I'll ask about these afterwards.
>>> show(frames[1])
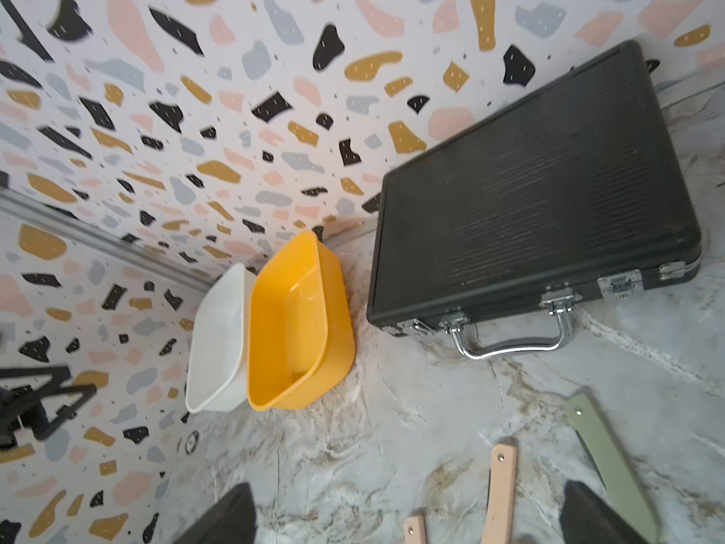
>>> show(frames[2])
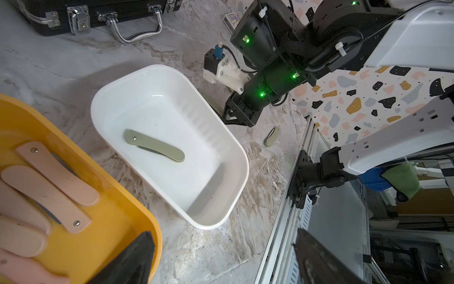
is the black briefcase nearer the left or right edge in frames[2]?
Left.
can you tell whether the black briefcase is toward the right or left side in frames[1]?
Right.
